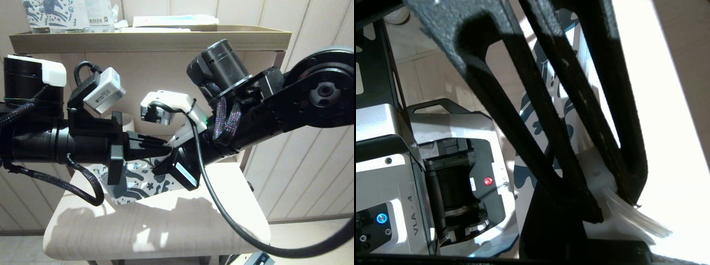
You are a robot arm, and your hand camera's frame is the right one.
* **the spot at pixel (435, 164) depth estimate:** 32.8 inches
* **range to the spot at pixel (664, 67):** 9.9 inches
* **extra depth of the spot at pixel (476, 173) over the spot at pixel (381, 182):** 17.4 inches
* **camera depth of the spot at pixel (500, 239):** 29.6 inches
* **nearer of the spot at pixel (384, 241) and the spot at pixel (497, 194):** the spot at pixel (384, 241)
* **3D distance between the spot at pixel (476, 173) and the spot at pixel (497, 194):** 3.6 inches
